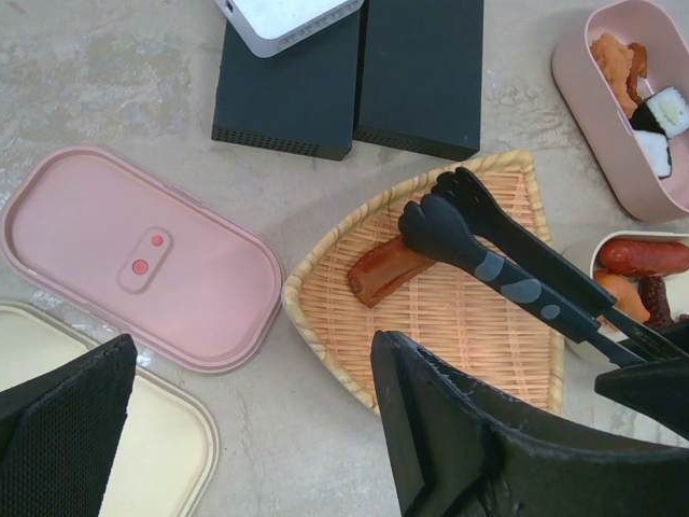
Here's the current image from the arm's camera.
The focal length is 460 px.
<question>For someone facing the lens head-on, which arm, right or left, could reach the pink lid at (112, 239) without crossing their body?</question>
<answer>Right</answer>
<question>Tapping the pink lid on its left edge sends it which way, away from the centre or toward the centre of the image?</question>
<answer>Toward the centre</answer>
